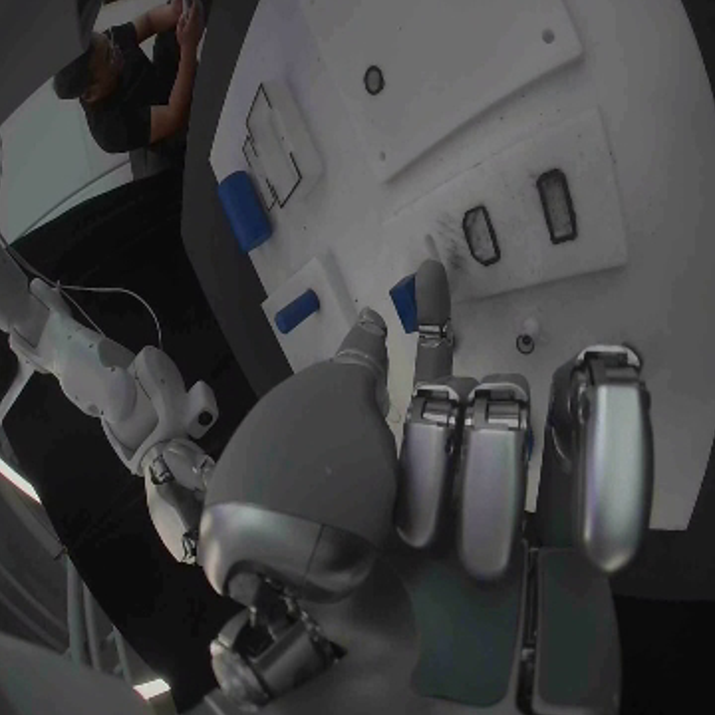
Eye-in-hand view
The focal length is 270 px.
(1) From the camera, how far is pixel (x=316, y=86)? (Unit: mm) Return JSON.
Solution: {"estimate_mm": 142}
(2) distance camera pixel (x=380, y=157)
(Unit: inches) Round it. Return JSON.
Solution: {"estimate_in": 5}
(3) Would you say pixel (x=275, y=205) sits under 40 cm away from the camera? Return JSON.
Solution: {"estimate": true}
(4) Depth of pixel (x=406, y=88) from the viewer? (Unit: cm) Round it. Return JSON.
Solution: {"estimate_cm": 10}
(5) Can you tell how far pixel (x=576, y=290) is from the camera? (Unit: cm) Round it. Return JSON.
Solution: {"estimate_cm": 10}
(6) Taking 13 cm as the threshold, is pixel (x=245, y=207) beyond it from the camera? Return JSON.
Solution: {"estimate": true}
